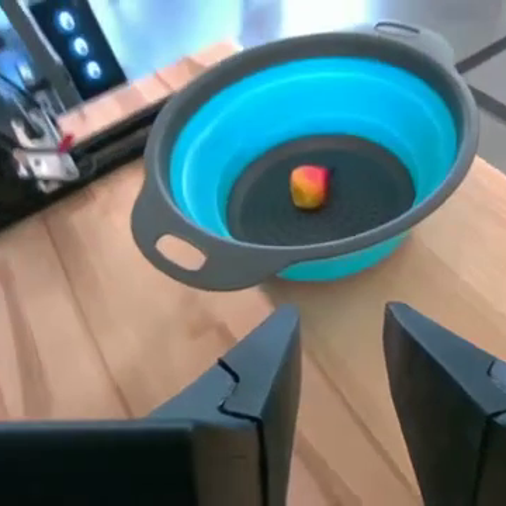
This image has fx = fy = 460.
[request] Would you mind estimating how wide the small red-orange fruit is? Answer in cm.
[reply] 2.7
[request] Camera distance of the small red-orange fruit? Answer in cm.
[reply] 31.9
